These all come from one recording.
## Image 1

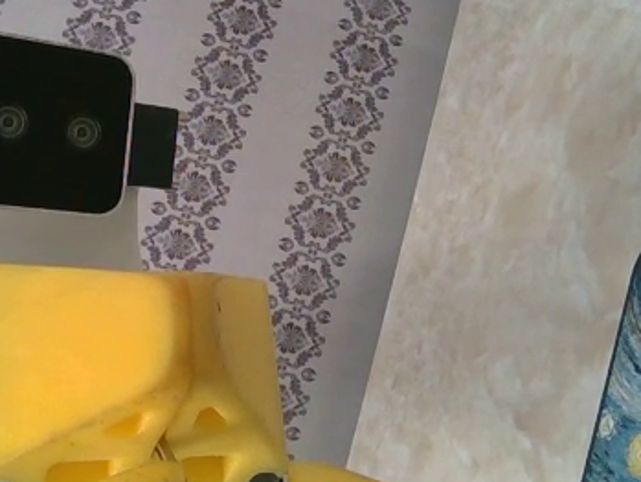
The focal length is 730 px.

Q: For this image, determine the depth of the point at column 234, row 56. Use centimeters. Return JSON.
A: {"result_cm": 73.4}
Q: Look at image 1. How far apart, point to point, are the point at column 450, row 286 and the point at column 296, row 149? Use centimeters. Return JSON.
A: {"result_cm": 26.0}
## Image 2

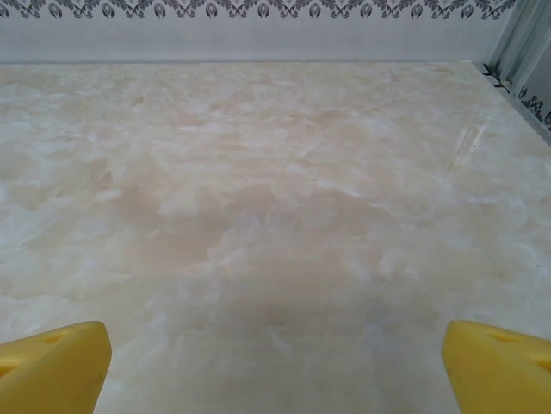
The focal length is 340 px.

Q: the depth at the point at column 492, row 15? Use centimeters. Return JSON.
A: {"result_cm": 39.7}
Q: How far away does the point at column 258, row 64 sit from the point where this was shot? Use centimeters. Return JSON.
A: {"result_cm": 38.7}
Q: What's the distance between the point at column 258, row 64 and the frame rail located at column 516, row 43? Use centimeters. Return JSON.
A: {"result_cm": 30.8}
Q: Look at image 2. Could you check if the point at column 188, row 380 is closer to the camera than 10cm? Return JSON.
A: {"result": false}
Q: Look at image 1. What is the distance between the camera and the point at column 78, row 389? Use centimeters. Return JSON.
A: {"result_cm": 9.5}
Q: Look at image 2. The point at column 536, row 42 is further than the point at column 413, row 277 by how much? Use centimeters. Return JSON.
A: {"result_cm": 18.4}
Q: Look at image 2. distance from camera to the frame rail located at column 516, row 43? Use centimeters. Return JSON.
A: {"result_cm": 39.9}
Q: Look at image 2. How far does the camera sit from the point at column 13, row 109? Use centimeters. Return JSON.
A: {"result_cm": 32.1}
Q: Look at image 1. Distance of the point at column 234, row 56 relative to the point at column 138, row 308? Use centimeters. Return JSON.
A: {"result_cm": 67.0}
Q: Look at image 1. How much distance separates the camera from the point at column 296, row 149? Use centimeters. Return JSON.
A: {"result_cm": 74.2}
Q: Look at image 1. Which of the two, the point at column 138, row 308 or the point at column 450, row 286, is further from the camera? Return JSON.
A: {"result": "point at column 450, row 286"}
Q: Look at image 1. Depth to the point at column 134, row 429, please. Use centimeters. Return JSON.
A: {"result_cm": 9.7}
